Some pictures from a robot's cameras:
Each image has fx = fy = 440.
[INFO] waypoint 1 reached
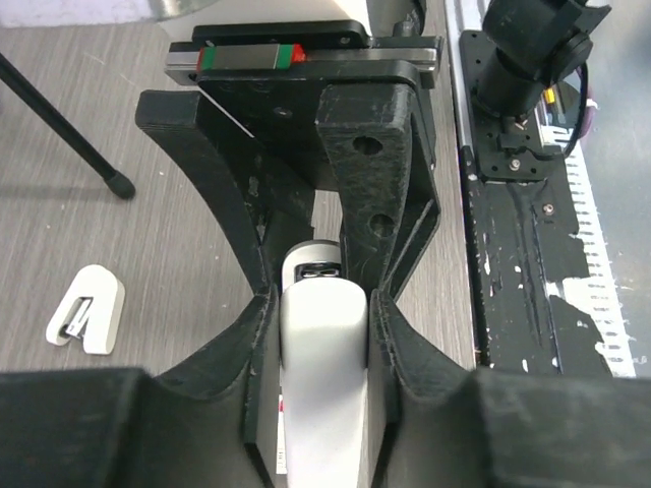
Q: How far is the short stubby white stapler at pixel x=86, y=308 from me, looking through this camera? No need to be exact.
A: Somewhere near 344 mm.
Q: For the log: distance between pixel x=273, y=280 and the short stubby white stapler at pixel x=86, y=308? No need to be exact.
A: It's about 245 mm.
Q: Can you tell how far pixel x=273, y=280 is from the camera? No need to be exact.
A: It's 168 mm away.
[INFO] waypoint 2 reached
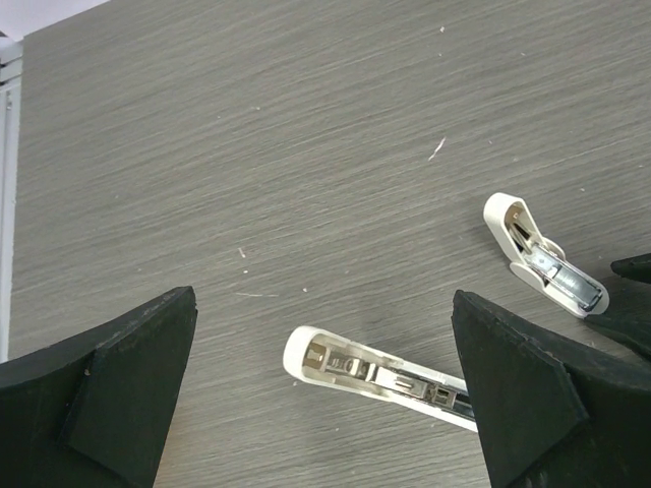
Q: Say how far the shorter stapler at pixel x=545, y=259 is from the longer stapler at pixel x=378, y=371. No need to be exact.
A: approx 139 mm
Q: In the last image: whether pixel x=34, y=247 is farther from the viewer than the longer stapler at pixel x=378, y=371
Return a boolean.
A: True
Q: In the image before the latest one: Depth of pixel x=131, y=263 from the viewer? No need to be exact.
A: I'd say 382 mm.
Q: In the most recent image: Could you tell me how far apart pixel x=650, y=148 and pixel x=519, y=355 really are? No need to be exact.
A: roughly 318 mm
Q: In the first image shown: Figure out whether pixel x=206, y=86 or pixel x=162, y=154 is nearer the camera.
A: Pixel x=206, y=86, it seems.
